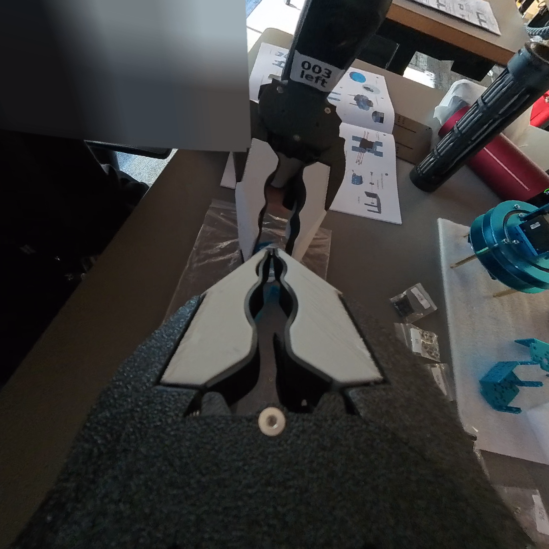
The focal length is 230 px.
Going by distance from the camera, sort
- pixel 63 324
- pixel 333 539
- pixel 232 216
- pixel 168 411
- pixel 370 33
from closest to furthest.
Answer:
pixel 333 539, pixel 168 411, pixel 370 33, pixel 63 324, pixel 232 216

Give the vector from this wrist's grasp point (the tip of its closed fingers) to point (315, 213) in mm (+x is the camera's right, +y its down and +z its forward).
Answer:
(34, -34, 33)

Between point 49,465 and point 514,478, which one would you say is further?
point 514,478

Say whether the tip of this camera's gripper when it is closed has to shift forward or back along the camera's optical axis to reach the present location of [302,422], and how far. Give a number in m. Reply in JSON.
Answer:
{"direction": "back", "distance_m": 0.101}

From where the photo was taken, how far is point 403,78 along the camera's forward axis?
1.788ft

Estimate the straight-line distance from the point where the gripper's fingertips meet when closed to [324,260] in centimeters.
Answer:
17.6

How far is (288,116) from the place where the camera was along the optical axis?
189mm

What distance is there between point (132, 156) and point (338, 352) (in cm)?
154.6

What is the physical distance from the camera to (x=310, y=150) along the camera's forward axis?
19.5cm

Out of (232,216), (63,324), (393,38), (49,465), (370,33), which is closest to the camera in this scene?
(370,33)

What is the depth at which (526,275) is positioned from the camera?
268mm

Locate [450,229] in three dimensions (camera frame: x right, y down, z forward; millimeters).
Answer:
(283, -72, 371)

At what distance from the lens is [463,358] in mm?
288

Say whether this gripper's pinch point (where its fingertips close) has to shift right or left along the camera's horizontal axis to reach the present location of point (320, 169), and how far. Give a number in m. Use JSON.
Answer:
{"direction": "right", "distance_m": 0.040}

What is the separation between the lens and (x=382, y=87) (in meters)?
0.51

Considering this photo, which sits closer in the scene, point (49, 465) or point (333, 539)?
point (333, 539)

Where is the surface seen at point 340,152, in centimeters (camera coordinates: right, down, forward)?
(5.8, -10.6, 20.1)

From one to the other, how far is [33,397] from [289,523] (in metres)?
0.29

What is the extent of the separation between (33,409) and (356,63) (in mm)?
805

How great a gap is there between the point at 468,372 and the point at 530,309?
15.9 cm

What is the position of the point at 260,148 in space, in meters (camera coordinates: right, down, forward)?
(-0.011, -0.099, 0.182)

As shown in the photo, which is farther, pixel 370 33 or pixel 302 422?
pixel 370 33

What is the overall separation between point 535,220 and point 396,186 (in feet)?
0.60

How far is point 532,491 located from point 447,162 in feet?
1.37

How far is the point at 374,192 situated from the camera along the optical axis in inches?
15.06

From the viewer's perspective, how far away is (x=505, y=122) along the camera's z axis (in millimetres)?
294

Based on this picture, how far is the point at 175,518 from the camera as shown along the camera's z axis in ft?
0.13
